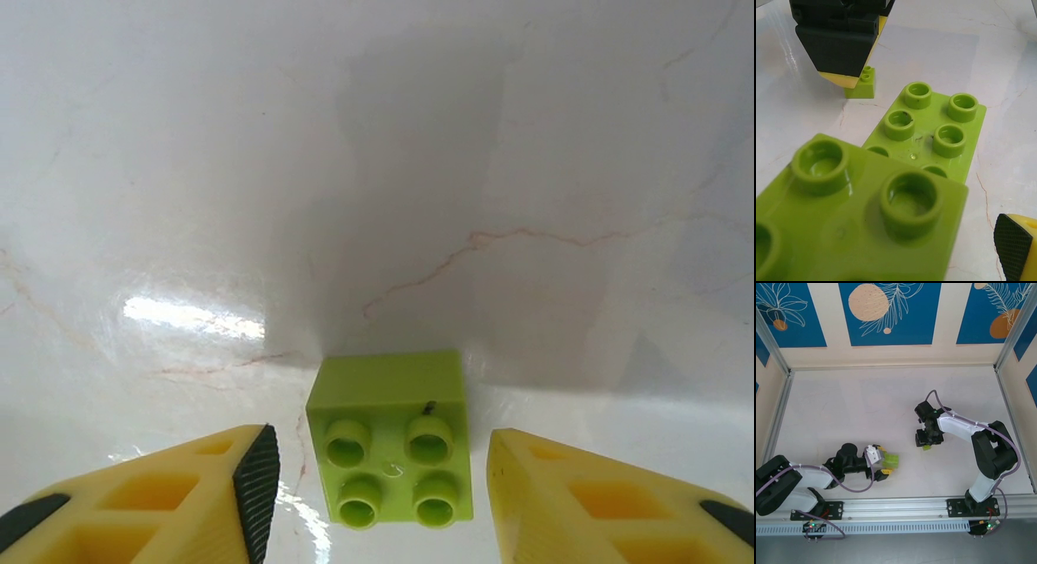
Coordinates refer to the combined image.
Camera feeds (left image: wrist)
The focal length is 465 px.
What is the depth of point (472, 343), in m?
0.10
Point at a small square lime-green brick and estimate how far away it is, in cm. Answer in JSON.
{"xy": [391, 436], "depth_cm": 9.1}
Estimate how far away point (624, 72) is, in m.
0.08
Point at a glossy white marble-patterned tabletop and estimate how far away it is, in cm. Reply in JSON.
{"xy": [495, 141], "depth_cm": 8.8}
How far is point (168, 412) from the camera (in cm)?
11.9
